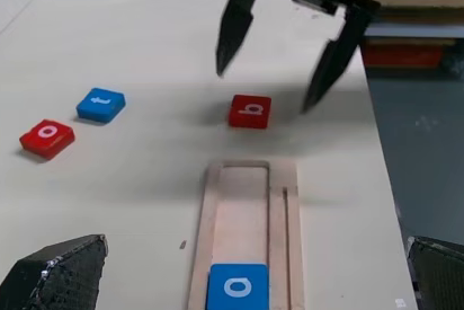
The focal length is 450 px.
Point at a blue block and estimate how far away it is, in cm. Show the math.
Location: (238, 288)
Edge pixels: (208, 290), (268, 290)
Apparent size = 268 - 208 = 60 px
True size ~ 3.1 cm
Depth = focal length * true size / apparent size = 450 * 3.1 / 60 = 23.2 cm
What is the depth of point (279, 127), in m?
0.346
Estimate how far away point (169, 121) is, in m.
0.359
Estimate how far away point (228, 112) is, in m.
0.363
